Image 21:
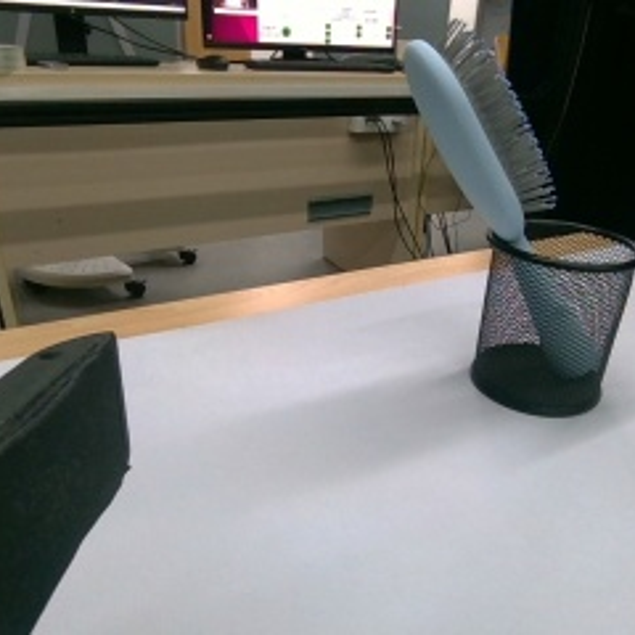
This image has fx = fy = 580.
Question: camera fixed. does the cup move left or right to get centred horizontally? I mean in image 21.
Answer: left

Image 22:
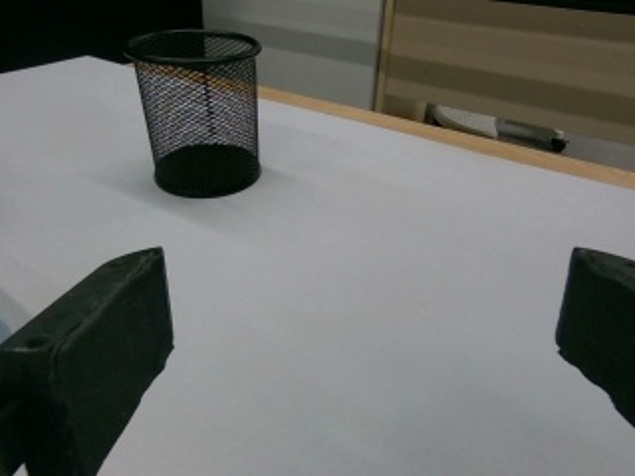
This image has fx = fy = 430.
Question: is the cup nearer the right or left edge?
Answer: left

